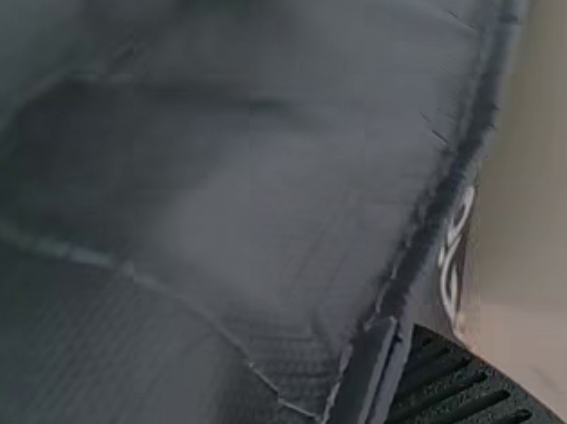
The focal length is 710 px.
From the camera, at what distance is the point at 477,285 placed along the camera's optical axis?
0.336 meters

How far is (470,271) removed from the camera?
344 millimetres

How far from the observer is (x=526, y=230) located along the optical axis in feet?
1.058

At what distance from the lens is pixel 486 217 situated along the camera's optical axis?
348mm

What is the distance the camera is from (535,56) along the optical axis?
35.9 cm

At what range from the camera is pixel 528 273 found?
31.2 centimetres

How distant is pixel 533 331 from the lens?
0.976ft

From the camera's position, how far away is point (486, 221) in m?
0.347

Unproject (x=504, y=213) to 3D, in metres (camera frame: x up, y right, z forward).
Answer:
(-0.001, 0.108, 0.338)

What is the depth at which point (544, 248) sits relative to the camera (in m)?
0.309
